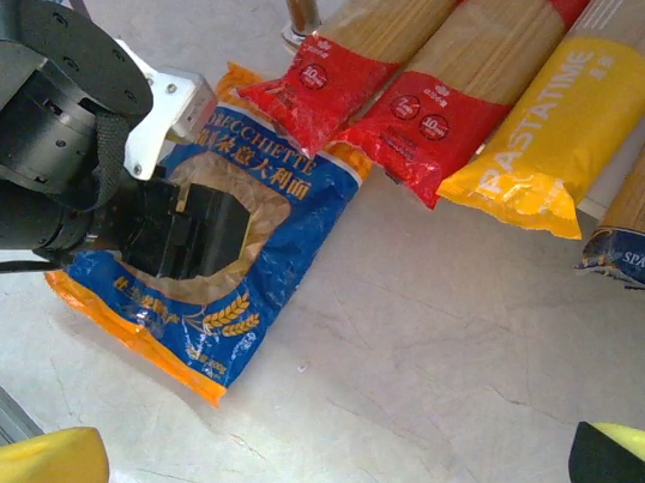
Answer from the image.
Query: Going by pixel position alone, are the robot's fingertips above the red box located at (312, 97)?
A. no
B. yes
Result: A.
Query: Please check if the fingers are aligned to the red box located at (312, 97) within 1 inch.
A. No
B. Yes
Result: A.
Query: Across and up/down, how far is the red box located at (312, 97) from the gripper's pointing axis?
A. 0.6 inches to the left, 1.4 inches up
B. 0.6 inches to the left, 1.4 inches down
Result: A.
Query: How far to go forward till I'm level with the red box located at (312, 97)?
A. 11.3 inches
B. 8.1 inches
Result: A.
